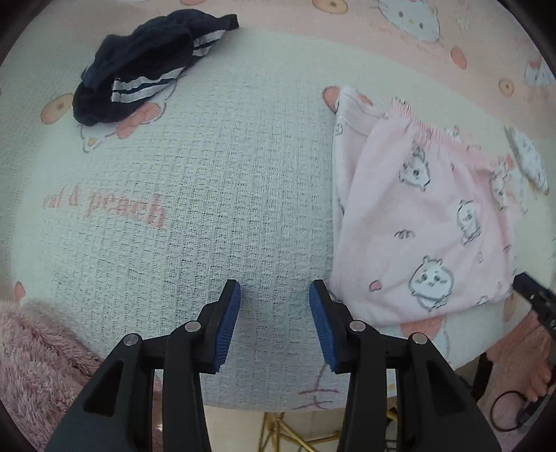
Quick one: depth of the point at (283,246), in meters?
0.140m.
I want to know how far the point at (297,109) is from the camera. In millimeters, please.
167mm.
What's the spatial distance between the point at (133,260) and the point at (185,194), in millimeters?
62mm.
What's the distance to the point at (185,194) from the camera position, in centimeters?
14.2cm.
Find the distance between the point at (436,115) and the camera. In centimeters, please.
19.7cm.
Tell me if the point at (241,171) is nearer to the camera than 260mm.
Yes.
